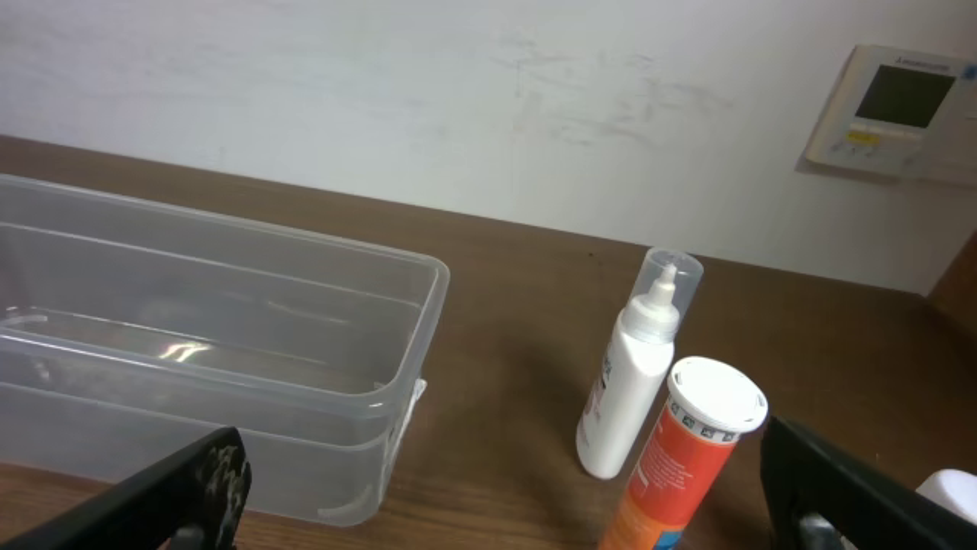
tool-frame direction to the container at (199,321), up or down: down
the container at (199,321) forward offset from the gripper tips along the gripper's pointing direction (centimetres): 23.1
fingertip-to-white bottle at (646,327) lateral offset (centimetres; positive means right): 8.5
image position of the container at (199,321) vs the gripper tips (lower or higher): higher
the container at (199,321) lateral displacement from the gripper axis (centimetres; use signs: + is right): -20.4
